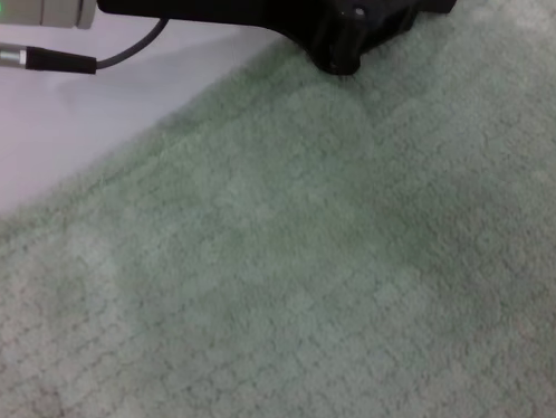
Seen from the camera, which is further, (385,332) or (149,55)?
(149,55)

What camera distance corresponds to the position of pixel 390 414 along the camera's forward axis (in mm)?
211

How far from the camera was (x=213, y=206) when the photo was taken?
259 mm

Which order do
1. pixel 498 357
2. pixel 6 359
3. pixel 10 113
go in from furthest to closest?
pixel 10 113, pixel 6 359, pixel 498 357

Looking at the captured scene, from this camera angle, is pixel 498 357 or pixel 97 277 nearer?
pixel 498 357

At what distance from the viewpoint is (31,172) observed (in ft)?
0.941

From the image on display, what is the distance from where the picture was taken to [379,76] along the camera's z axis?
27.1 cm

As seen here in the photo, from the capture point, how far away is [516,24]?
27.1 cm

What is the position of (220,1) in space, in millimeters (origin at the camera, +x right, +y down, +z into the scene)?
(-20, -73, 240)

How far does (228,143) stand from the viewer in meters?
0.272

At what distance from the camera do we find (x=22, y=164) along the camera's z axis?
0.290 metres

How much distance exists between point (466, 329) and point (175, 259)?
0.347ft

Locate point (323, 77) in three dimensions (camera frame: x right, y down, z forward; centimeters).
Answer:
(1.9, -5.4, 27.5)

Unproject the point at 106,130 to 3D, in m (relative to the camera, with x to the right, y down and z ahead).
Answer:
(-0.072, -0.033, 0.290)

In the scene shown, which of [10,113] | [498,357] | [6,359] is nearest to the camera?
[498,357]

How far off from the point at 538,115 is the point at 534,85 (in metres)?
0.014

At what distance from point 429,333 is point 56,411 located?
0.415 ft

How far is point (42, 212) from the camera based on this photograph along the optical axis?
0.894 ft

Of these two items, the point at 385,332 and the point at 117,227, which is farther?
the point at 117,227

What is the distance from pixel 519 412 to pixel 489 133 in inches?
4.00

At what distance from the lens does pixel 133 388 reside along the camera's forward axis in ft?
0.759

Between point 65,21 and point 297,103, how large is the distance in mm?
92
